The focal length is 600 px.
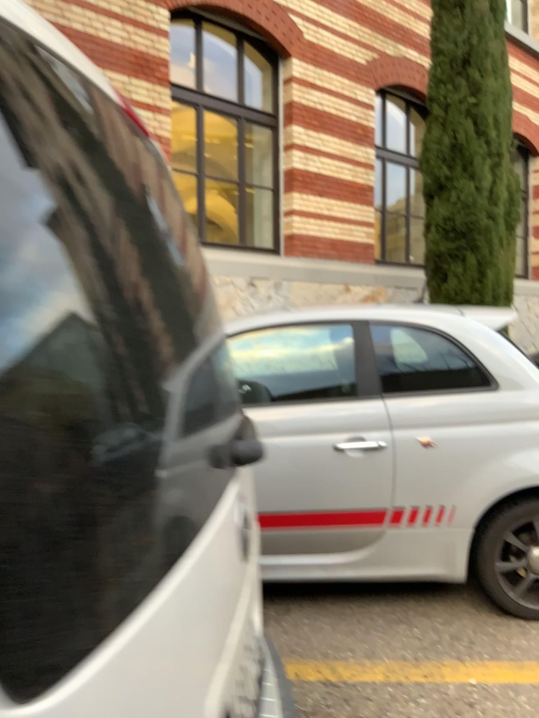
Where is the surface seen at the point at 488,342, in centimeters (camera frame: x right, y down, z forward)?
(105, -4, 287)

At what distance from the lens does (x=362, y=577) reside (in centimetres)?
281

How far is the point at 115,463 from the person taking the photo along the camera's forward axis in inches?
20.7

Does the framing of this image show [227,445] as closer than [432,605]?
Yes

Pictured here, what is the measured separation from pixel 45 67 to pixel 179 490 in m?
0.50

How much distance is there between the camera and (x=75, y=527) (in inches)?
18.5

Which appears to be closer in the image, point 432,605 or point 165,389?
point 165,389

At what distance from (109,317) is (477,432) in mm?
2458

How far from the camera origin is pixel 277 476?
273 centimetres

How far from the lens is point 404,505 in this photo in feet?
9.00

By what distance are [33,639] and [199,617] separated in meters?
0.34

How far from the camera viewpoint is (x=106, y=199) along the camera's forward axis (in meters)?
0.68

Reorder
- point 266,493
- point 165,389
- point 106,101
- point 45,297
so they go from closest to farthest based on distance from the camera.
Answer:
point 45,297
point 165,389
point 106,101
point 266,493

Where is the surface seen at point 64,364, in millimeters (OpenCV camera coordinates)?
(-169, 11, 501)

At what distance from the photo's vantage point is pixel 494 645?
2508 millimetres

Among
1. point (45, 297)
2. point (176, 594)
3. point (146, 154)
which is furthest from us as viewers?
point (146, 154)

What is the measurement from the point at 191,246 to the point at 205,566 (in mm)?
530

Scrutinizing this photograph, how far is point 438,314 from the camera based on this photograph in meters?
3.02

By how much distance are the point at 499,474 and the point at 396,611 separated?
0.79 m

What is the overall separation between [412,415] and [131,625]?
240 centimetres

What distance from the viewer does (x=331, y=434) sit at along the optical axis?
2.75 metres

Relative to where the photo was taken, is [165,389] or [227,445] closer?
[165,389]

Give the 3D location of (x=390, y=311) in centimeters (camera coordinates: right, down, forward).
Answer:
(59, -19, 290)
